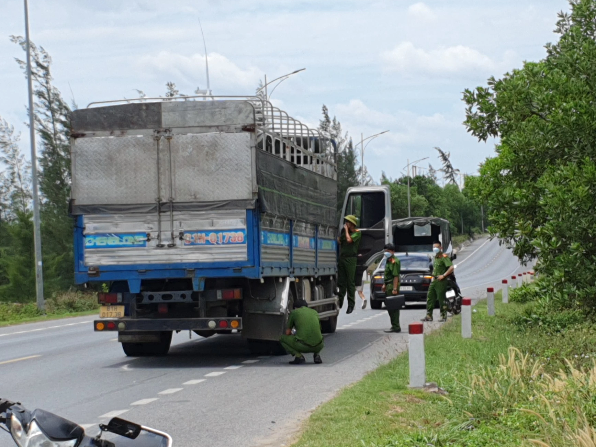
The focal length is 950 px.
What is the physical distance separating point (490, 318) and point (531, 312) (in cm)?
472

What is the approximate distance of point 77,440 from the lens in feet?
11.6

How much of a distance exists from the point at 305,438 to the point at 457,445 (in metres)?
1.34

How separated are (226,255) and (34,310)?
19702 millimetres

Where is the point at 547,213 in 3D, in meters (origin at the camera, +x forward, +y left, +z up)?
(14.68, -3.88, 0.15)

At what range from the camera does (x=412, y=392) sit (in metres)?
10.1

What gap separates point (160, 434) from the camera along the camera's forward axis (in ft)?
13.9

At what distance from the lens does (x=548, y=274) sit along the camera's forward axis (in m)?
14.5

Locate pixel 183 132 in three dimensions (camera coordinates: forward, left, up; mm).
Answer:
(13880, 1672, 1329)

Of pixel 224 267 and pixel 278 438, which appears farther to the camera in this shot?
pixel 224 267

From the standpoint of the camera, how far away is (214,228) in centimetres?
1368

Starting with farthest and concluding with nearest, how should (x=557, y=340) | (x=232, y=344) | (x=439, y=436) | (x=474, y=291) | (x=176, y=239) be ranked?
(x=474, y=291), (x=232, y=344), (x=176, y=239), (x=557, y=340), (x=439, y=436)

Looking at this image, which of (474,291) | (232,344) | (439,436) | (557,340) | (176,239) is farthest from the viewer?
(474,291)

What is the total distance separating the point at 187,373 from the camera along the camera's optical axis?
529 inches

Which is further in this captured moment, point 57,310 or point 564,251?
point 57,310

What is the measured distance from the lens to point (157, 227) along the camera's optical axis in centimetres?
1383

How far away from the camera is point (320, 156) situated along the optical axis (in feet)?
61.1

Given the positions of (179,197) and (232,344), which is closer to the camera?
(179,197)

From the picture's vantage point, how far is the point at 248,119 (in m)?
13.7

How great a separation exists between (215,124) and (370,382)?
15.7 feet

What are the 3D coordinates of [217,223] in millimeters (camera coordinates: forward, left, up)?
(13673, 1167, 0)

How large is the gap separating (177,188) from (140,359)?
330 centimetres

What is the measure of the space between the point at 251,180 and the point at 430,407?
18.6 feet
